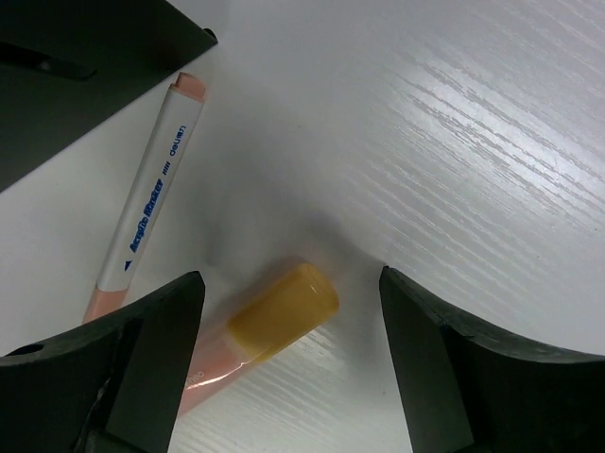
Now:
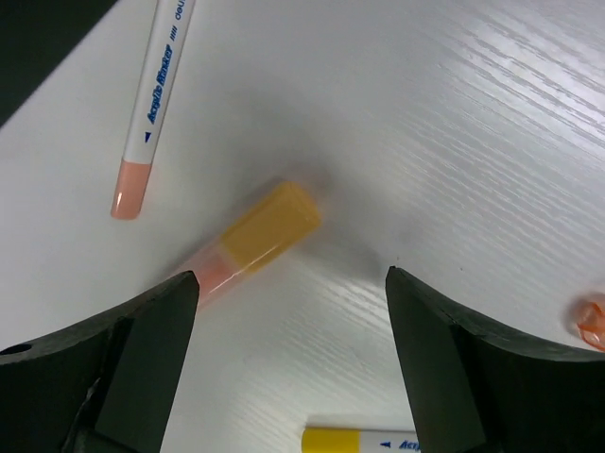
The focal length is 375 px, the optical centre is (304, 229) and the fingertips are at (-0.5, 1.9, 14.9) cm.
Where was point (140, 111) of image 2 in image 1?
[121, 243]
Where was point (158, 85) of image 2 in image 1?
[144, 217]
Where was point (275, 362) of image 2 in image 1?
out of view
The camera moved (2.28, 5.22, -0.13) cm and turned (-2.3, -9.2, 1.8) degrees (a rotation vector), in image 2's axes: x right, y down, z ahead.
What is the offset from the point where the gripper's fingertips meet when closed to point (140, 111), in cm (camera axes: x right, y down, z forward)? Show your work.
Match in image 1: (121, 243)
Lens distortion: small
Without the rotation = (121, 243) rotated by (2.3, 9.2, -1.8) degrees = (191, 232)
Shift in y = 232 - 111 = 121 px
Pixels from centre = 232 - 229 = 3 px
Depth = (focal length * move down - pixels from centre * move ahead) / shift = (375 * 5.22 - 3 * (-0.13)) / 121 = (1957.5 - (-0.39)) / 121 = 1957.89 / 121 = 16.2 cm
Right of the camera = (x - centre x) * depth / focal length = (140 - 304) * 16.2 / 375 = -7.1 cm
Down from the camera = (y - centre y) * depth / focal length = (111 - 229) * 16.2 / 375 = -5.1 cm
Offset = (right, down, depth) - fingertips = (-7.1, -5.1, 16.2) - (-0.5, 1.9, 14.9) = (-6.6, -7.0, 1.3) cm
Would the fingertips close on that exact spot? no
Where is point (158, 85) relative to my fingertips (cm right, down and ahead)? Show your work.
Match in image 1: (144, 217)
Lens distortion: small
Without the rotation = (144, 217) rotated by (2.3, 9.2, -1.8) degrees = (210, 207)
Shift in y = 207 - 85 = 122 px
Pixels from centre = 207 - 229 = -22 px
Depth = (focal length * move down - pixels from centre * move ahead) / shift = (375 * 5.22 - (-22) * (-0.13)) / 122 = (1957.5 - 2.86) / 122 = 1954.64 / 122 = 16.0 cm
Right of the camera = (x - centre x) * depth / focal length = (158 - 304) * 16.0 / 375 = -6.2 cm
Down from the camera = (y - centre y) * depth / focal length = (85 - 229) * 16.0 / 375 = -6.1 cm
Offset = (right, down, depth) - fingertips = (-6.2, -6.1, 16.0) - (-0.5, 1.9, 14.9) = (-5.7, -8.0, 1.1) cm
Would the fingertips close on that exact spot? no
